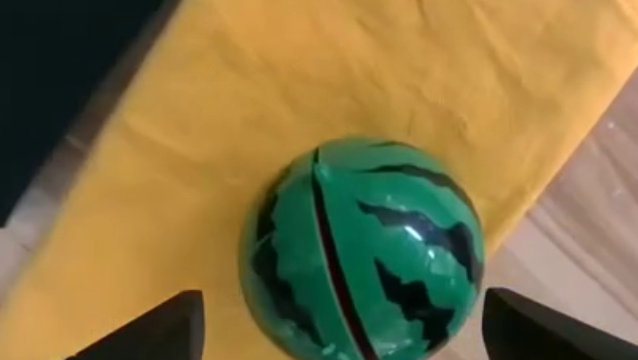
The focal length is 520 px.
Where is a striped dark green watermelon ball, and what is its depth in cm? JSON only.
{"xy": [363, 255], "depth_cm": 11.0}
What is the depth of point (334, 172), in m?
0.12
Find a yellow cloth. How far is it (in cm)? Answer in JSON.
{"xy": [455, 43], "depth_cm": 14.7}
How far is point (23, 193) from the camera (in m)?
0.16
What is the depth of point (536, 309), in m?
0.09
